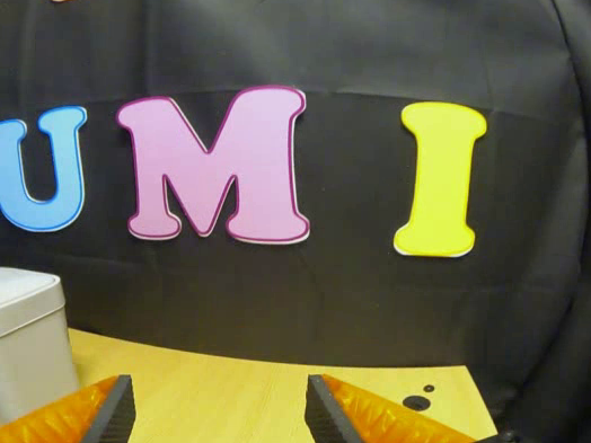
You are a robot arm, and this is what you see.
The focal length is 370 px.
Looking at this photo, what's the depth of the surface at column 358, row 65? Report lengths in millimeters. around 615 mm
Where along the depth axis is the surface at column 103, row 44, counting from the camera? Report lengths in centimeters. around 62.0 cm
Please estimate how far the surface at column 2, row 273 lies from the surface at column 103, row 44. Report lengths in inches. around 23.3 in
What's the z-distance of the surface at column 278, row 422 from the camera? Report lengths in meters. around 0.553 m
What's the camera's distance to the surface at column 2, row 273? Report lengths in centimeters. around 47.8 cm
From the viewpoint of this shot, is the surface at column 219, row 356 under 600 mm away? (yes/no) no
